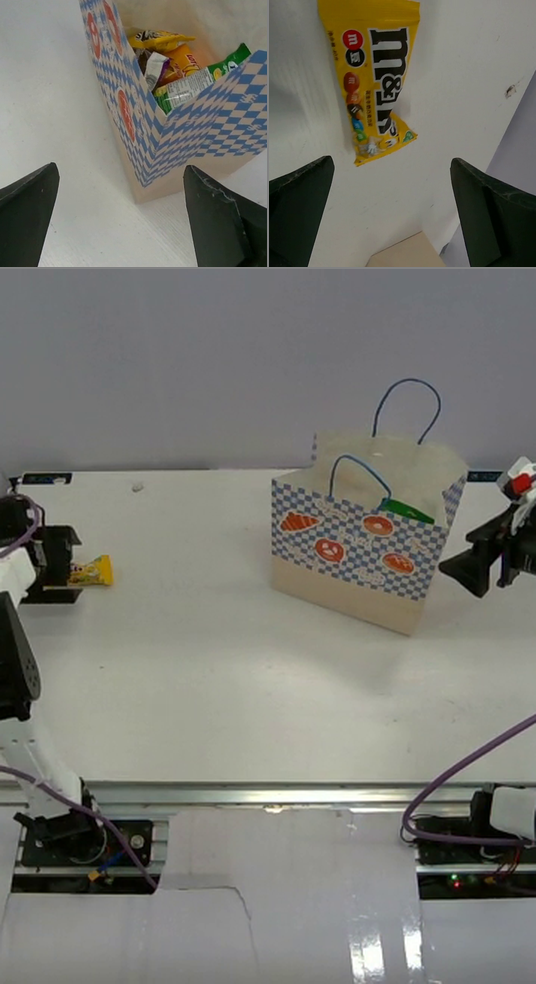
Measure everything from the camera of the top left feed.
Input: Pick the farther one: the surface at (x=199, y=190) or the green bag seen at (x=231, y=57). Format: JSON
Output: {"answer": "green bag seen at (x=231, y=57)"}
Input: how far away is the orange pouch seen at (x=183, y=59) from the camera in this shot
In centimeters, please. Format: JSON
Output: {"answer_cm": 41.4}
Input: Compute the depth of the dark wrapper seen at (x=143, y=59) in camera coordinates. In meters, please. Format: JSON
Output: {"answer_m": 0.395}
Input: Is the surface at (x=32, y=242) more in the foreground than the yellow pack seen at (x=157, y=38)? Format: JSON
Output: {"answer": true}
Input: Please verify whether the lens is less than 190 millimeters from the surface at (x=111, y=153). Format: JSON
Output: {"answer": false}
